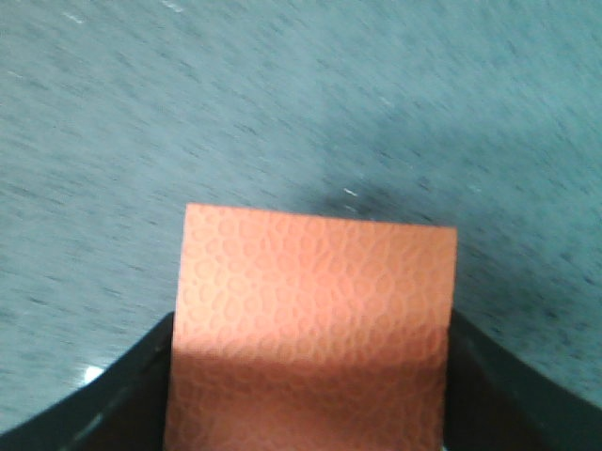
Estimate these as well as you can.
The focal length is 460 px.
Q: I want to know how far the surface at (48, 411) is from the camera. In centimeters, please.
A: about 7.0 centimeters
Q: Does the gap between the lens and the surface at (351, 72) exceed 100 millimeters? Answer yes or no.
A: yes
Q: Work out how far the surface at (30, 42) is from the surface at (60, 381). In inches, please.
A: about 7.0 inches
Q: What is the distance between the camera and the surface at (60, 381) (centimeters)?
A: about 22.1 centimeters
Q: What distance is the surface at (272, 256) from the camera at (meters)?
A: about 0.100 meters
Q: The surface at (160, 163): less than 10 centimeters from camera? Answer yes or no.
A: no
